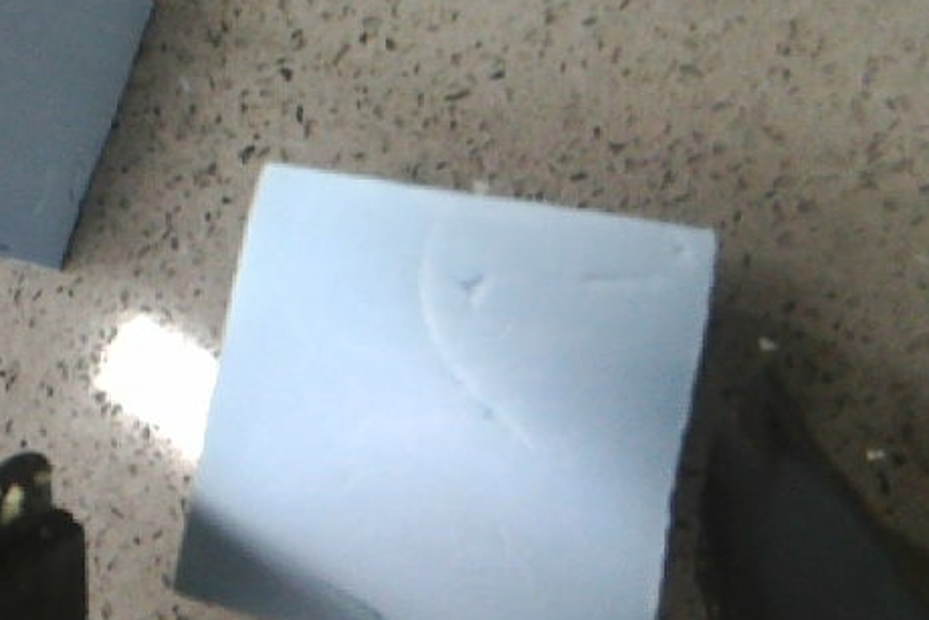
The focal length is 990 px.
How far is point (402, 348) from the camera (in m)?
0.12
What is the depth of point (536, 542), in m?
0.12
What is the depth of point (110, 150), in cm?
20.2
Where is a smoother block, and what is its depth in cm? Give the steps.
Location: (453, 400)
Edge pixels: (215, 394), (671, 480)
Span in pixels = sqrt((671 - 215)**2 + (480 - 394)**2) = 464 px
Actual span ~ 5.7 cm
Distance = focal length * actual span / span in pixels = 990 * 5.7 / 464 = 12.2 cm
